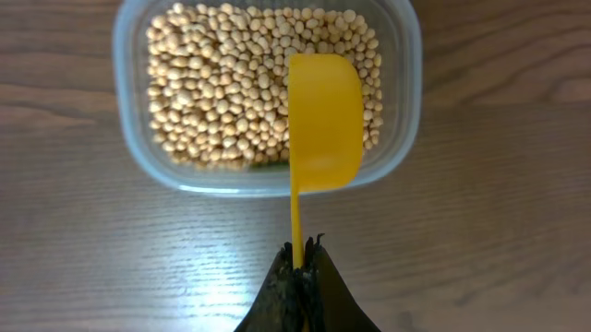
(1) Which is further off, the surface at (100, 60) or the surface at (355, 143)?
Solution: surface at (100, 60)
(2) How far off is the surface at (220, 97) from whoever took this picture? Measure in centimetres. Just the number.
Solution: 16.8
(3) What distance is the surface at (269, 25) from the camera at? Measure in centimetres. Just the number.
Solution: 16.7
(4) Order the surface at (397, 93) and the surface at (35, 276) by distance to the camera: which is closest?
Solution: surface at (397, 93)
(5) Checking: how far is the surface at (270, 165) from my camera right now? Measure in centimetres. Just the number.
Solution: 18.2
